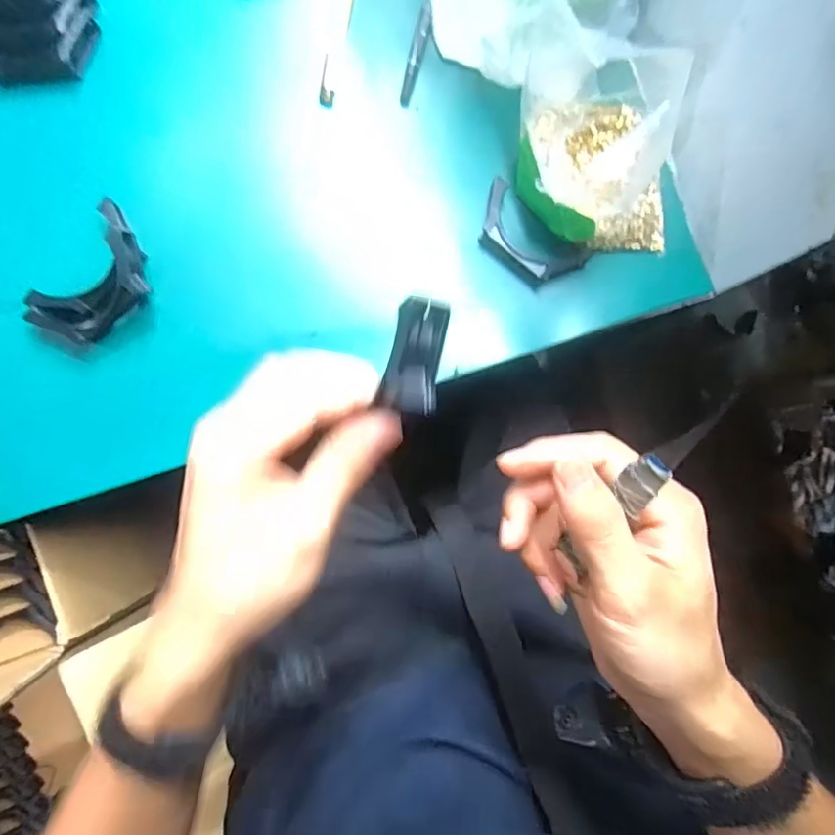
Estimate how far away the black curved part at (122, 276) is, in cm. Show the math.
Edges: (118, 206), (27, 322)
Actual size: about 10.2 cm
Apparent size = sqrt((118 - 27)^2 + (322 - 206)^2) = 147 px
Focal length: about 550 px
Distance from the camera = focal length * actual size / apparent size = 550 * 10.2 / 147 = 38.2 cm
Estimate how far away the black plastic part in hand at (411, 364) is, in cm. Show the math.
Edges: (434, 299), (402, 417)
Actual size: about 5.0 cm
Apparent size = sqrt((434 - 402)^2 + (417 - 299)^2) = 122 px
Distance from the camera = focal length * actual size / apparent size = 550 * 5.0 / 122 = 22.5 cm
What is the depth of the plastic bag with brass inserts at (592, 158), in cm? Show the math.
Edges: (588, 45), (588, 248)
Actual size: about 14.8 cm
Apparent size = 248 - 45 = 203 px
Distance from the camera = focal length * actual size / apparent size = 550 * 14.8 / 203 = 40.1 cm
